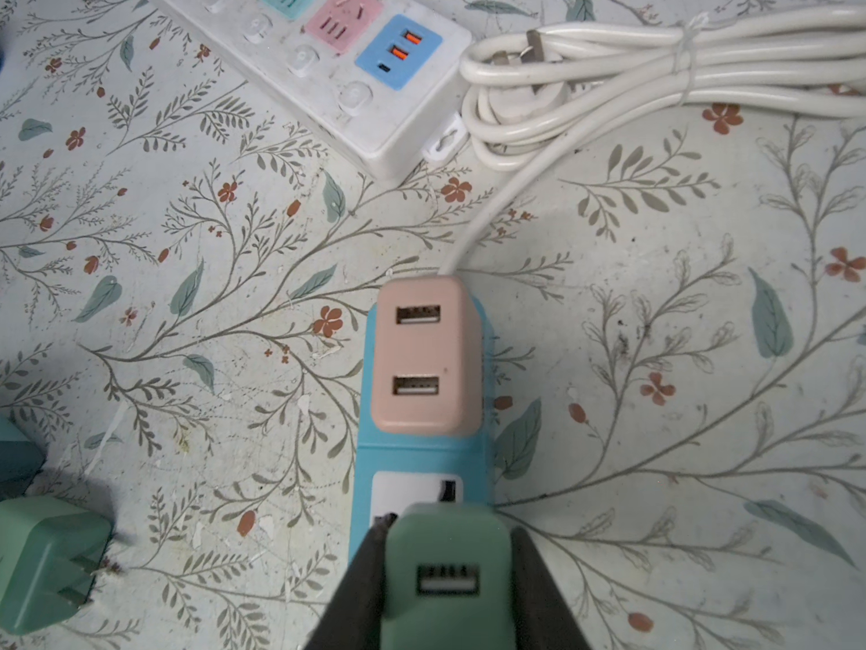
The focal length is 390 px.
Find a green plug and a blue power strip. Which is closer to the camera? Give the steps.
Green plug: pixel (449, 640), depth ≈ 7.3 cm
Blue power strip: pixel (460, 458), depth ≈ 13.8 cm
Compare the depths: 7.3 < 13.8
Closer to the camera: green plug
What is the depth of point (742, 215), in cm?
16.8
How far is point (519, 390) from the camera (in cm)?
17.0
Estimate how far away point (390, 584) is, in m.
0.08
